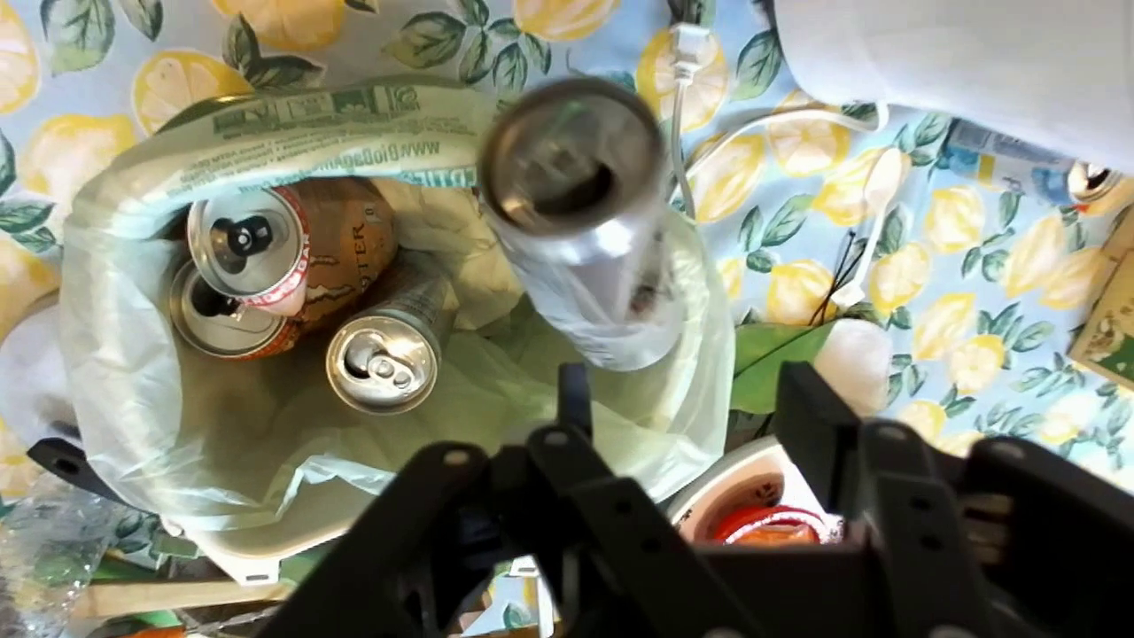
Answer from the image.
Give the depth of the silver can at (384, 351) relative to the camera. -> 33.6 centimeters.
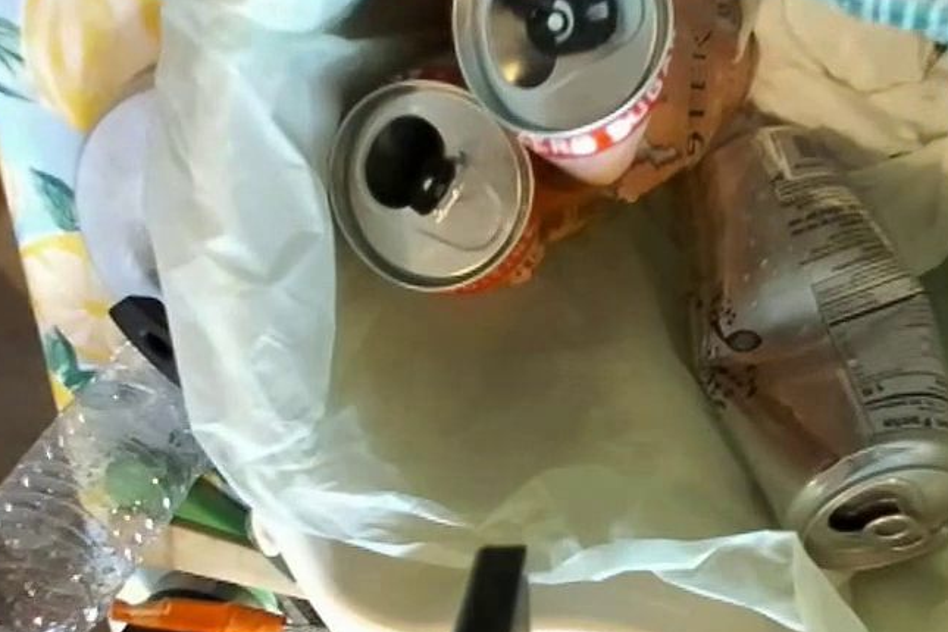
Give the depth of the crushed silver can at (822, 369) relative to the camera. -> 32.1 centimeters.
